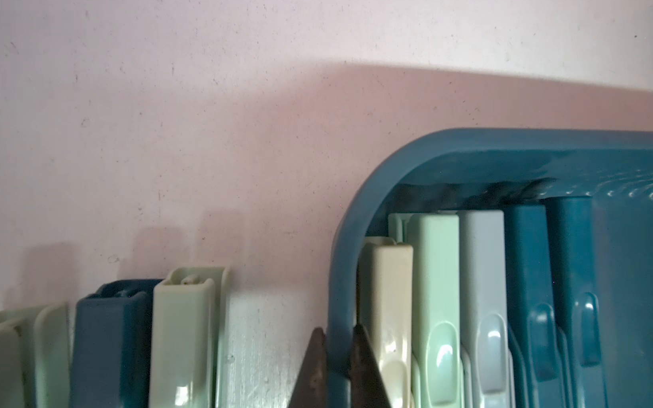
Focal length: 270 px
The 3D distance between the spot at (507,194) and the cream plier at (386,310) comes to 0.10 metres.
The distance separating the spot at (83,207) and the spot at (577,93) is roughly 0.31 metres.
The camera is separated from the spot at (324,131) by 0.15 metres.
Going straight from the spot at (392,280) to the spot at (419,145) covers 0.06 metres.
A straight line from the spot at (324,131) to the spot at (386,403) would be 0.12 metres long.
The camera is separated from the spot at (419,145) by 0.09 metres.
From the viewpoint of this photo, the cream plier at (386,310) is 0.12 metres away.
